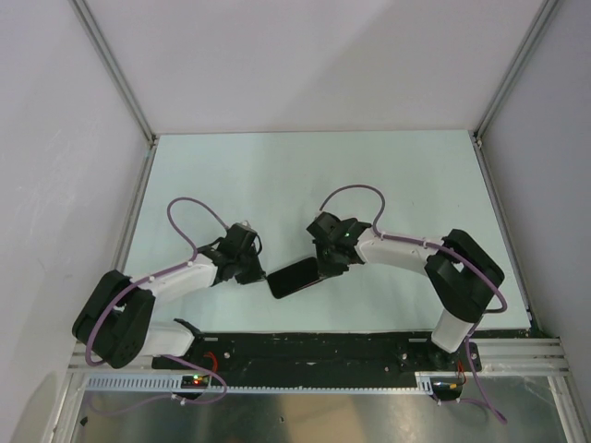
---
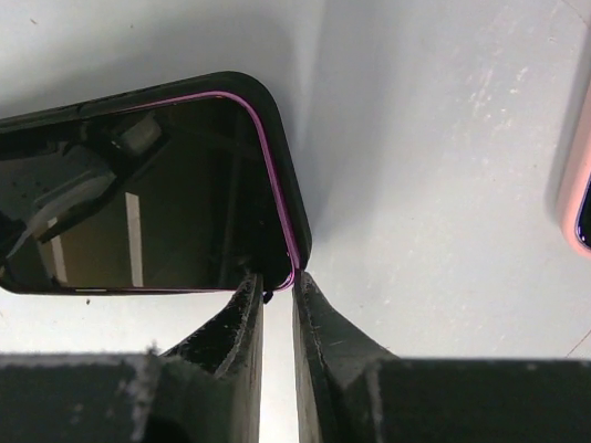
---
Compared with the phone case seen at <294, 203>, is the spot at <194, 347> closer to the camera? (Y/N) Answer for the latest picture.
Y.
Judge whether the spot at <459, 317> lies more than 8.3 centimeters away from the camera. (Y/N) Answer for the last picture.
Y.
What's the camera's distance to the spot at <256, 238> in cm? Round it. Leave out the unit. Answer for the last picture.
15
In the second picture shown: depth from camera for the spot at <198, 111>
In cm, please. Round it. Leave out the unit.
13
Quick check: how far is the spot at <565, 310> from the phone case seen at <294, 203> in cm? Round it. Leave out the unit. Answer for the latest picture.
10
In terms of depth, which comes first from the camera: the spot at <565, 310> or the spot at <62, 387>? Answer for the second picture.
spot at <62, 387>
